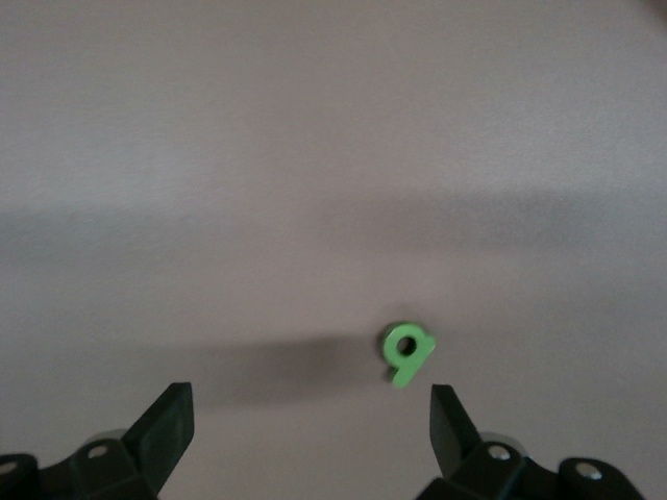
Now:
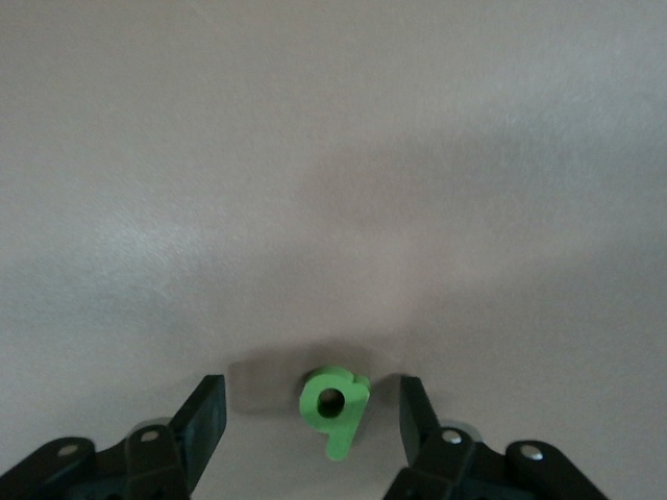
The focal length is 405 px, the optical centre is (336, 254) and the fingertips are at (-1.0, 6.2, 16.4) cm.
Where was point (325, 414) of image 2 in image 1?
[400, 352]
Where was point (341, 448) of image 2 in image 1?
[404, 379]
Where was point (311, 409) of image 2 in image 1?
[391, 347]
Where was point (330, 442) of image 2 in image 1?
[398, 373]
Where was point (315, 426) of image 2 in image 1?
[390, 360]
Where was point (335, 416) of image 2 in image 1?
[407, 355]
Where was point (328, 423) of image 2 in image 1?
[401, 359]
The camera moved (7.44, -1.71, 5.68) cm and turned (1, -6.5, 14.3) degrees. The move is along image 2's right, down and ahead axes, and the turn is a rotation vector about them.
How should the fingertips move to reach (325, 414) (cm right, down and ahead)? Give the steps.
In image 1: (400, 352)
Lens distortion: small
Corrected for the turn = (400, 352) rotated by (-1, 6.5, -14.3) degrees = (472, 337)
Shift in x = 472 − 325 = 147 px
Pixels from centre = 472 − 336 = 136 px
Depth = (focal length × move right − pixels from centre × move ahead) ÷ shift = (405 × 7.44 − 136 × 5.68) ÷ 147 = (3013.2 − 772.48) ÷ 147 = 2240.72 ÷ 147 = 15.2 cm
Right of the camera = (x − centre x) × depth ÷ focal length = (325 − 336) × 15.2 ÷ 405 = -0.4 cm
Down from the camera = (y − centre y) × depth ÷ focal length = (414 − 254) × 15.2 ÷ 405 = 6.0 cm
From the fingertips = (right, down, depth) − fingertips = (-0.4, 6.0, 15.2) − (-1.0, 6.2, 16.4) = (0.6, -0.2, -1.2) cm
Is that point where the fingertips would close? yes
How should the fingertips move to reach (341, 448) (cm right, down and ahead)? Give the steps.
In image 1: (404, 379)
Lens distortion: small
Corrected for the turn = (404, 379) rotated by (-1, 6.5, -14.3) degrees = (484, 363)
Shift in x = 484 − 341 = 143 px
Pixels from centre = 484 − 336 = 148 px
Depth = (focal length × move right − pixels from centre × move ahead) ÷ shift = (405 × 7.44 − 148 × 5.68) ÷ 143 = (3013.2 − 840.64) ÷ 143 = 2172.56 ÷ 143 = 15.2 cm
Right of the camera = (x − centre x) × depth ÷ focal length = (341 − 336) × 15.2 ÷ 405 = 0.2 cm
Down from the camera = (y − centre y) × depth ÷ focal length = (448 − 254) × 15.2 ÷ 405 = 7.3 cm
From the fingertips = (right, down, depth) − fingertips = (0.2, 7.3, 15.2) − (-1.0, 6.2, 16.4) = (1.2, 1.1, -1.2) cm
Is that point where the fingertips would close? maybe
